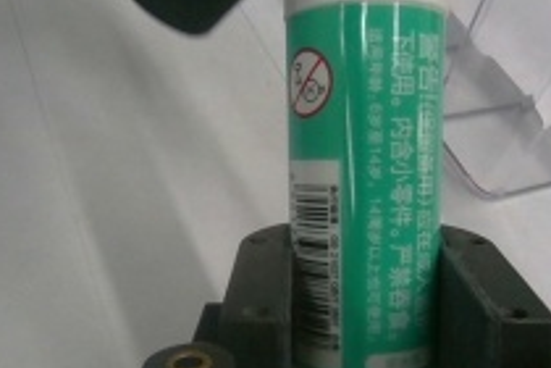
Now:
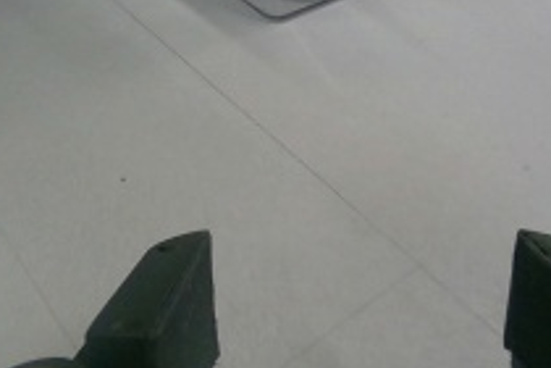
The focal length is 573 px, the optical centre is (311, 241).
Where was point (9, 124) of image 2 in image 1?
[170, 272]
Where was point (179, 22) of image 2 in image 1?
hidden
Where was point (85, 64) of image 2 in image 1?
[266, 202]
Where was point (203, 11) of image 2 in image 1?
hidden
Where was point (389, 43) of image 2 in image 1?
out of view
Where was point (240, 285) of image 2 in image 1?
out of view
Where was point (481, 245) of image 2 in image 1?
out of view
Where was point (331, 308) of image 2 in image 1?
out of view
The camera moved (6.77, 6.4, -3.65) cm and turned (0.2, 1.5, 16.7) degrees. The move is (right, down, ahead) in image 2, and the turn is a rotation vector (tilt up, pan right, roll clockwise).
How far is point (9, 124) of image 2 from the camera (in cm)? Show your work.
In image 1: (170, 272)
Lens distortion: small
Corrected for the turn = (170, 272) rotated by (-0.2, -1.5, -16.7) degrees = (169, 316)
Parallax in y = 316 - 124 = 192 px
Pixels from centre = 316 - 241 = 75 px
Depth = (focal length · move down - pixels from centre · move ahead) / parallax = (573 · 6.4 - 75 · (-3.65)) / 192 = (3667.2 - (-273.75)) / 192 = 3940.95 / 192 = 20.5 cm
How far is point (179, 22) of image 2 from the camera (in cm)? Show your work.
In image 1: hidden, so can't triangulate
Estimated depth ≈ 24.9 cm
